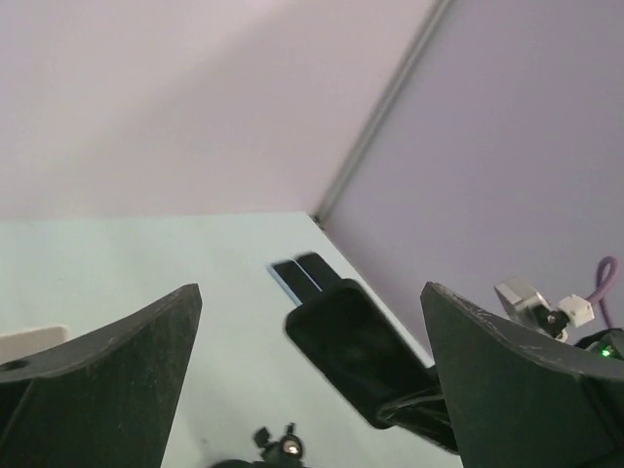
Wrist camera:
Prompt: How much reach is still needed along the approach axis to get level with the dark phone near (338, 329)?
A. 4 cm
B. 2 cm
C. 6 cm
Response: C

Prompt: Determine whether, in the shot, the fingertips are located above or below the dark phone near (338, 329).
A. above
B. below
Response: A

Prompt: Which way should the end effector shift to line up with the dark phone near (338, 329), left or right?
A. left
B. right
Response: B

